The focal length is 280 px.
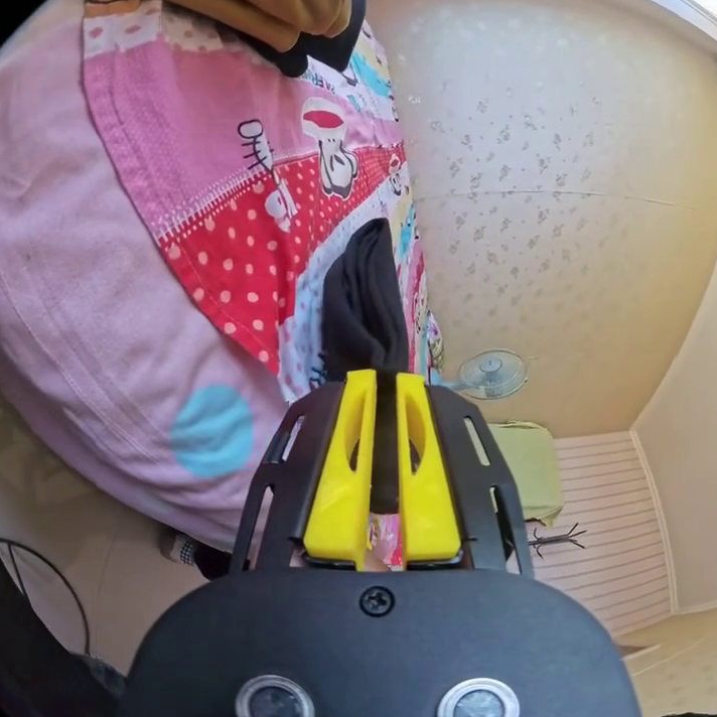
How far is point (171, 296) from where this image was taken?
0.171 metres

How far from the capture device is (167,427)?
0.589ft

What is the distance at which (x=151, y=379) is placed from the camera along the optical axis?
0.163 m

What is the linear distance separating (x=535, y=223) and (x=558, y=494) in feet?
7.632

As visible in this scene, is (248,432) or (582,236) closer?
(248,432)

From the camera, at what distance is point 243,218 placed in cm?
22.9

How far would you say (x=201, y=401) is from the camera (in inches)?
7.93

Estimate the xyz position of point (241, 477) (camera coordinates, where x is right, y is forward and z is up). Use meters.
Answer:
(-0.111, 0.235, -0.107)

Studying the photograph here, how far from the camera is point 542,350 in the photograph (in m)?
1.994

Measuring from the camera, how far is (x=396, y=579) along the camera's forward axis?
46mm

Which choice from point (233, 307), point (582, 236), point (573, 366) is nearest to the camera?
point (233, 307)

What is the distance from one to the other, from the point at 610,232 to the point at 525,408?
1.754m

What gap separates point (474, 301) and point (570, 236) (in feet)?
2.717

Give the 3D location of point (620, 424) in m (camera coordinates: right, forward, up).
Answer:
(2.971, 2.258, -0.701)

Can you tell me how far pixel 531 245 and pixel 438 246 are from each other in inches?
24.64

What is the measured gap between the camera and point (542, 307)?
1.792m

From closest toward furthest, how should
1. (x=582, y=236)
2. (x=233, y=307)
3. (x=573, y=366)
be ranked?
(x=233, y=307)
(x=582, y=236)
(x=573, y=366)

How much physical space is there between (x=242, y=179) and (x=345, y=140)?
439 millimetres

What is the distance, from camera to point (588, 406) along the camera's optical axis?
7.276ft

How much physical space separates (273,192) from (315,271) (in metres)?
0.155

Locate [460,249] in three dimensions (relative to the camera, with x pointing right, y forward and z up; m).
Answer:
(0.657, 1.708, 0.730)

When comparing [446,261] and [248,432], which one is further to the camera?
[446,261]
